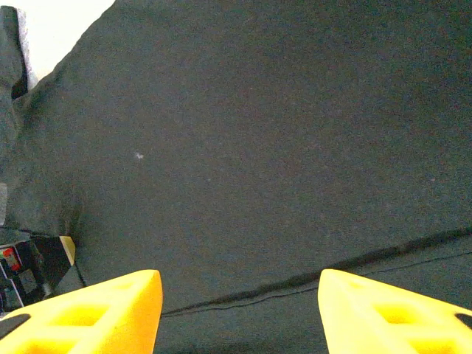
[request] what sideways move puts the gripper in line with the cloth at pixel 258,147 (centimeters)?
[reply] Right: 1.3 cm.
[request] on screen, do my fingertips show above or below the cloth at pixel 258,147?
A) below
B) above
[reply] A)
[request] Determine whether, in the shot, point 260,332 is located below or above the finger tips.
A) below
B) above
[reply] A)
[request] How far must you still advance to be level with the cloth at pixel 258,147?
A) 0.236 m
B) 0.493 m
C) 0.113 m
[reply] C)
